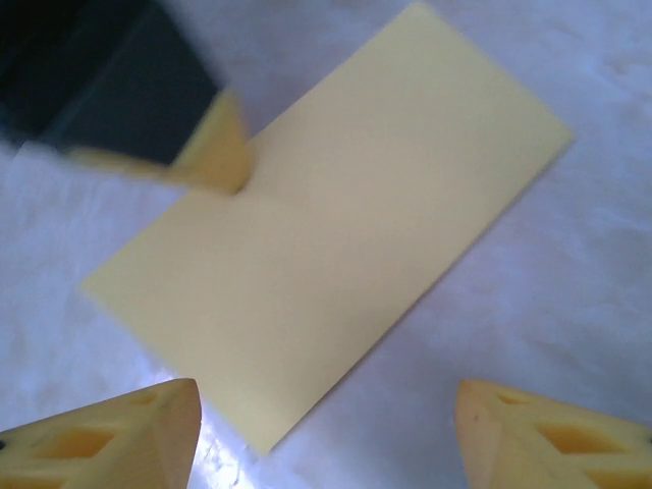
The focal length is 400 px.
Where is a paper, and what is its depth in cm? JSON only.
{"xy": [263, 289], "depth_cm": 18.0}
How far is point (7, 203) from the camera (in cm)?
24.5
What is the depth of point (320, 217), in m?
0.182
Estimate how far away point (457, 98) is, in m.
0.196
